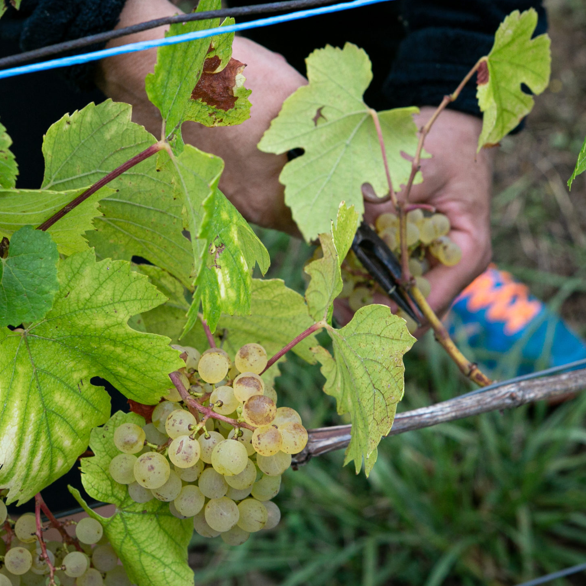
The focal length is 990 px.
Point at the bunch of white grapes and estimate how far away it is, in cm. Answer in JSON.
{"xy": [214, 447], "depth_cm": 55.9}
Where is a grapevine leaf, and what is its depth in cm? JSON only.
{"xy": [47, 377], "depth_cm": 55.1}
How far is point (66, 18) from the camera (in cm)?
76.6
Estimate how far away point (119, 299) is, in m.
0.542
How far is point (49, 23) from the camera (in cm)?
76.9
